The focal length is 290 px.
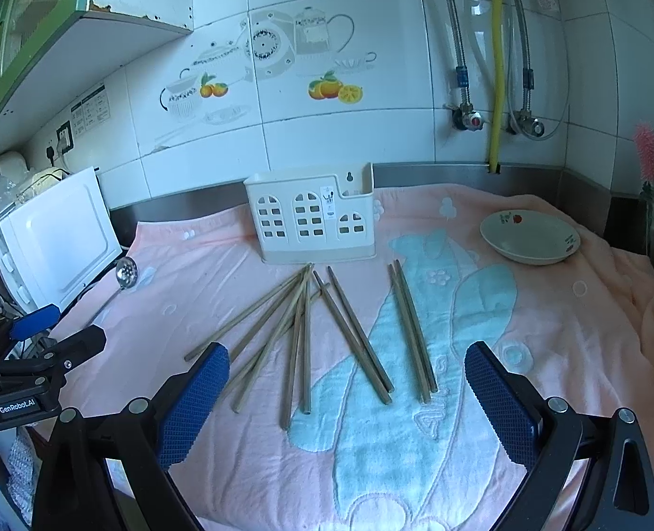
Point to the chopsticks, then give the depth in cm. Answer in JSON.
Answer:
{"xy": [307, 343], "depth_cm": 31.4}

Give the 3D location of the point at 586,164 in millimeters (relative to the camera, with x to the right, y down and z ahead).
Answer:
(526, -210, 388)

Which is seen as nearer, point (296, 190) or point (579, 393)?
point (579, 393)

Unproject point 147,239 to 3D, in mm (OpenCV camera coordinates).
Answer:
(-444, -64, 616)

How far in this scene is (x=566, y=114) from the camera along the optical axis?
0.401 metres

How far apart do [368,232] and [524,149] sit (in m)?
0.394

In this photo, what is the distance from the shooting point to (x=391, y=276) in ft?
1.340

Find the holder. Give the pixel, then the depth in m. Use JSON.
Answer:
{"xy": [312, 220], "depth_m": 0.432}

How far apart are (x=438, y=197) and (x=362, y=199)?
198 mm

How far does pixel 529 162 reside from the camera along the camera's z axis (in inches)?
18.79

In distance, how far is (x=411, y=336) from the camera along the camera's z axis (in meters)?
0.301

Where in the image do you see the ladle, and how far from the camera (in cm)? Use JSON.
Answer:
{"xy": [125, 271], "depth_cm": 48.3}

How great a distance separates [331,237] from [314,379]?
230 millimetres

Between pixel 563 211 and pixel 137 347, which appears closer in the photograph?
pixel 137 347

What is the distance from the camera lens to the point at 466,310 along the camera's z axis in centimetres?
32.4

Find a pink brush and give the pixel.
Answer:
(648, 150)

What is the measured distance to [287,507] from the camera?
0.164m

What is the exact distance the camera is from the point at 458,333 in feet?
0.965

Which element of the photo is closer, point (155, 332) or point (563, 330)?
point (563, 330)

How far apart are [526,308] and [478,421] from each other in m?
0.174

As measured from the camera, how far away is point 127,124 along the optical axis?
1.692ft
